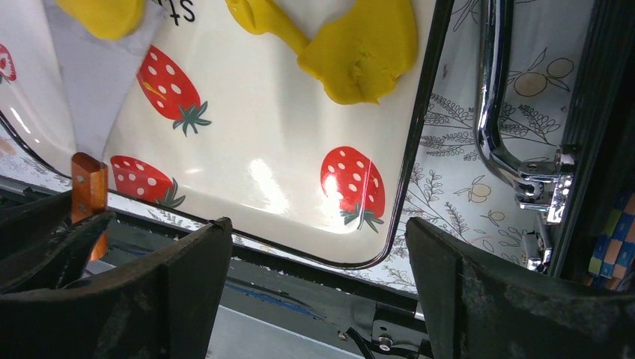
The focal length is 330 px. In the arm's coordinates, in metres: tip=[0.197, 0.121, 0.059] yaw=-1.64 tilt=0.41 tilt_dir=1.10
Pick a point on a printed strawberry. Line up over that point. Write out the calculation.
Printed strawberry: pixel (351, 177)
Spot straight below the gripper: (353, 158)
Error right in the image ≈ -0.001 m
Error up in the image ≈ -0.015 m
Image right, in the arm's axes = (cos(yaw), sin(yaw)) = (cos(-1.64), sin(-1.64)) = (-0.069, -0.998)
Image up, in the arm's axes = (-sin(yaw), cos(yaw)) = (0.998, -0.069)
Move = error right · image right + error up · image up = -0.001 · (-0.069, -0.998) + (-0.015) · (0.998, -0.069) = (-0.015, 0.002) m
Goal = tip + move = (0.197, 0.121) + (-0.015, 0.002) = (0.182, 0.123) m
Distance to move = √((-0.015)² + 0.002²) = 0.015 m
Lined up to begin with (within 0.02 m)? 0.015 < 0.02, so yes
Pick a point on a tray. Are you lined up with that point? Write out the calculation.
Tray: pixel (285, 161)
Spot straight below the gripper: (353, 158)
Error right in the image ≈ -0.045 m
Error up in the image ≈ -0.014 m
Image right, in the arm's axes = (cos(yaw), sin(yaw)) = (cos(-1.64), sin(-1.64)) = (-0.069, -0.998)
Image up, in the arm's axes = (-sin(yaw), cos(yaw)) = (0.998, -0.069)
Move = error right · image right + error up · image up = -0.045 · (-0.069, -0.998) + (-0.014) · (0.998, -0.069) = (-0.011, 0.046) m
Goal = tip + move = (0.197, 0.121) + (-0.011, 0.046) = (0.186, 0.167) m
Distance to move = √((-0.011)² + 0.046²) = 0.047 m
Lined up (within 0.02 m)? 0.047 ≥ 0.02, so no
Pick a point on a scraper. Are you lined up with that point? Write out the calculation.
Scraper: pixel (99, 63)
Spot straight below the gripper: (353, 158)
Error right in the image ≈ -0.178 m
Error up in the image ≈ 0.033 m
Image right, in the arm's axes = (cos(yaw), sin(yaw)) = (cos(-1.64), sin(-1.64)) = (-0.069, -0.998)
Image up, in the arm's axes = (-sin(yaw), cos(yaw)) = (0.998, -0.069)
Move = error right · image right + error up · image up = -0.178 · (-0.069, -0.998) + 0.033 · (0.998, -0.069) = (0.045, 0.175) m
Goal = tip + move = (0.197, 0.121) + (0.045, 0.175) = (0.242, 0.296) m
Distance to move = √(0.045² + 0.175²) = 0.181 m
Lined up (within 0.02 m)? 0.181 ≥ 0.02, so no
